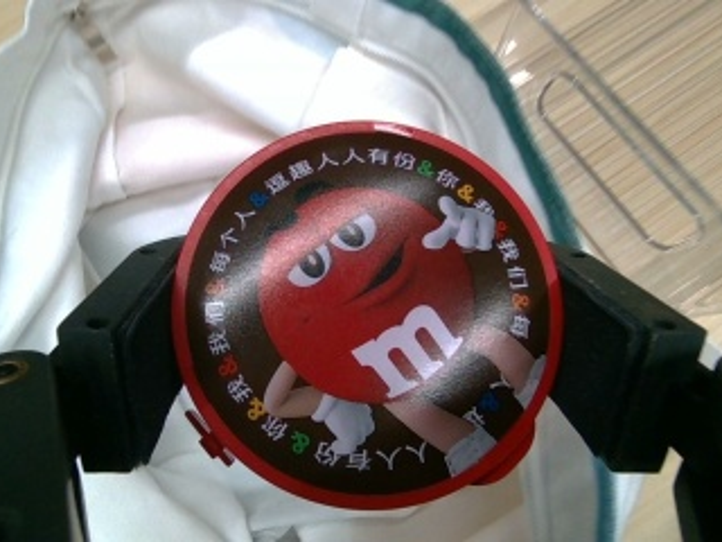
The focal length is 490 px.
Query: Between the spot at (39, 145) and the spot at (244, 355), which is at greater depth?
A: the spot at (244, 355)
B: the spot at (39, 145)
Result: B: the spot at (39, 145)
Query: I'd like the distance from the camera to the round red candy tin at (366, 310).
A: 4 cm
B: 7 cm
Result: B: 7 cm
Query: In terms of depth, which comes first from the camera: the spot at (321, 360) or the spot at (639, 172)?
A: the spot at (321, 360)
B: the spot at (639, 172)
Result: A: the spot at (321, 360)
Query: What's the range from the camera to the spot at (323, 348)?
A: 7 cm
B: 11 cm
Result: A: 7 cm
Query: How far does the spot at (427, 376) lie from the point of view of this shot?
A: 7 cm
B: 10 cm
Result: A: 7 cm
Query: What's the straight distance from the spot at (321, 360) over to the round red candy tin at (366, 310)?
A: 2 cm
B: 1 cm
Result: B: 1 cm
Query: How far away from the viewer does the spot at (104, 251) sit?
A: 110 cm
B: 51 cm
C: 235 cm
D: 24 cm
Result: D: 24 cm
